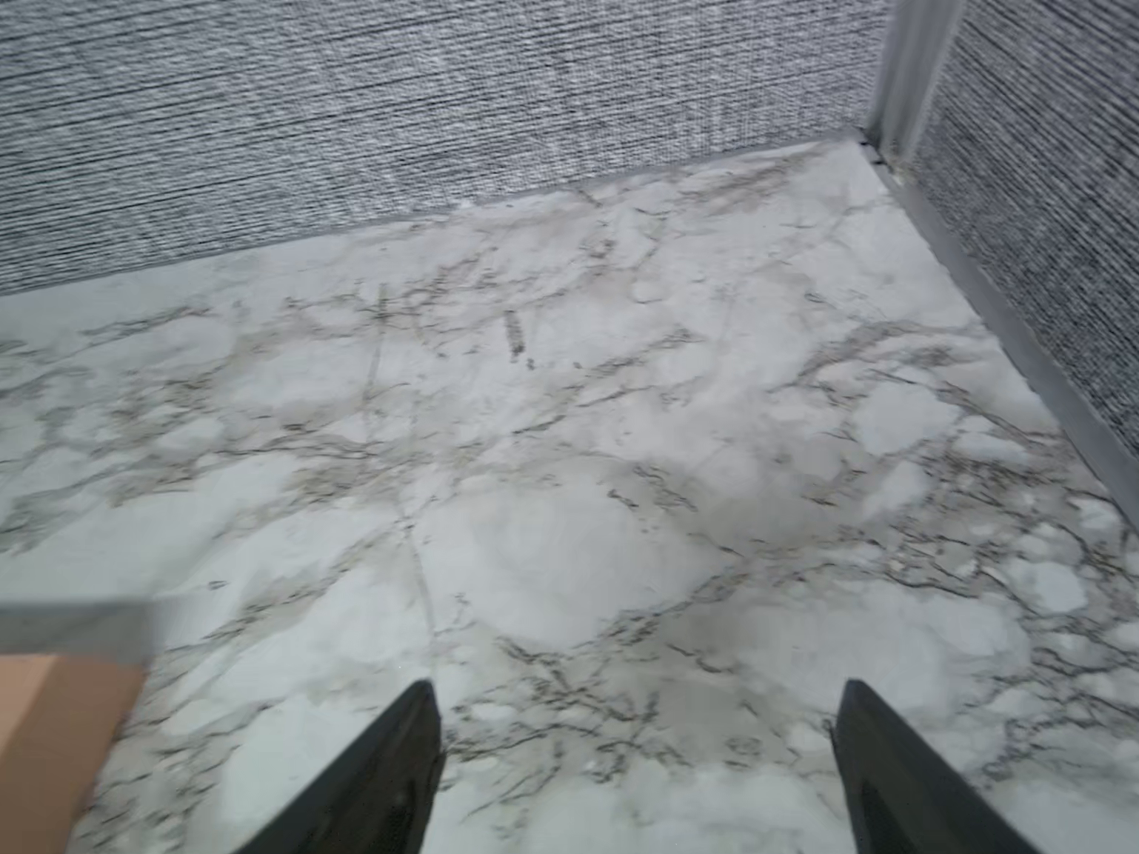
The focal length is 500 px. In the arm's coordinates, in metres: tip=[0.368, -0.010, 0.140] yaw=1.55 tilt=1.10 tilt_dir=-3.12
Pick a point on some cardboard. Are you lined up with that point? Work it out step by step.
Cardboard: pixel (52, 757)
Where the gripper would land, going straight down: (677, 774)
Error right in the picture: about -0.267 m
Error up in the picture: about 0.004 m
Picture right, in the arm's axes = (cos(yaw), sin(yaw)) = (cos(1.55), sin(1.55)) = (0.021, 1.000)
Picture up, in the arm's axes = (-sin(yaw), cos(yaw)) = (-1.000, 0.021)
Move = error right * picture right + error up * picture up = -0.267 * (0.021, 1.000) + 0.004 * (-1.000, 0.021) = (-0.010, -0.267) m
New position = tip + move = (0.368, -0.010) + (-0.010, -0.267) = (0.358, -0.277) m
Distance to move = sqrt((-0.010)^2 + (-0.267)^2) = 0.267 m
Lined up (within 0.02 m)? 0.267 >= 0.02, so no
